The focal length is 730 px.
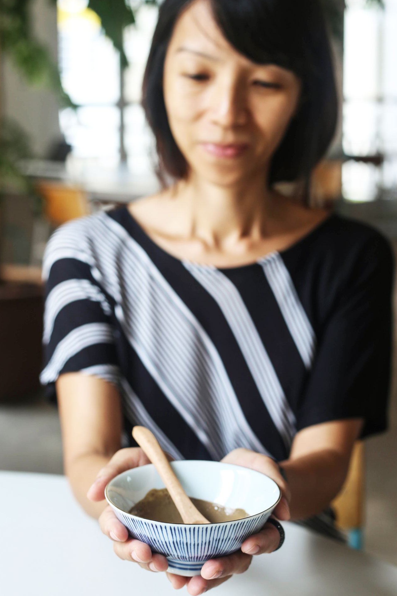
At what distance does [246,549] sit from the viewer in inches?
19.7

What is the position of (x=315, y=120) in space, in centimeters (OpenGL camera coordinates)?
(18, 27, -110)

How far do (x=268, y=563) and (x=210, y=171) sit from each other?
518mm

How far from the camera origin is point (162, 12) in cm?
102

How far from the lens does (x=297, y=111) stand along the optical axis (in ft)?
3.55

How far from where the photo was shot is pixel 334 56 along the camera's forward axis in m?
1.02

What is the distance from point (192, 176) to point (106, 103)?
630 centimetres

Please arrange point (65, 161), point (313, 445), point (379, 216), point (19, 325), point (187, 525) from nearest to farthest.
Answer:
point (187, 525)
point (313, 445)
point (19, 325)
point (65, 161)
point (379, 216)

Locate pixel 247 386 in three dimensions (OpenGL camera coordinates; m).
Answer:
(0.07, -0.12, -1.00)

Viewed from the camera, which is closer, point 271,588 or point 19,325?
point 271,588

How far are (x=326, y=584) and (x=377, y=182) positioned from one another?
335 inches

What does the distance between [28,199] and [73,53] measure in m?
4.01

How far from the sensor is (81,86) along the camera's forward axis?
690 centimetres

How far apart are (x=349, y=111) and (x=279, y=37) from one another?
857 cm

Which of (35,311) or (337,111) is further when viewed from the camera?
(35,311)

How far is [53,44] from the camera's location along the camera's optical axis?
6.56 m

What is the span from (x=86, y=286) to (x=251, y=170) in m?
0.28

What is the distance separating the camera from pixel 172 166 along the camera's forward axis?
3.72ft

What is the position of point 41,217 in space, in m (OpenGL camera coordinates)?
(-0.64, 0.33, -3.01)

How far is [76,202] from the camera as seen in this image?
3054 millimetres

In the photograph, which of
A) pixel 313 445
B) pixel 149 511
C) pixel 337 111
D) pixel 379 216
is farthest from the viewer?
pixel 379 216

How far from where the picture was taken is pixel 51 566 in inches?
25.7
